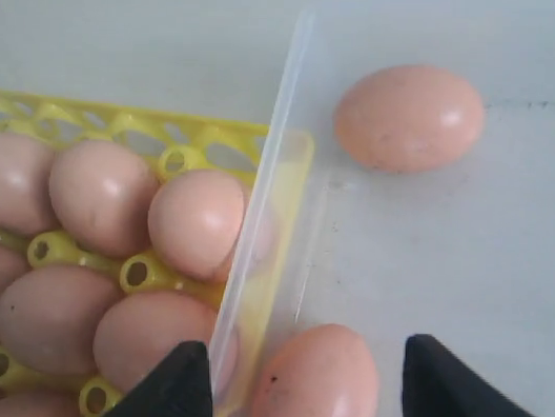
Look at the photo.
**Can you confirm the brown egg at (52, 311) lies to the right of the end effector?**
no

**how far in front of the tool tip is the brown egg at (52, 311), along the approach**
approx. 5.6 cm

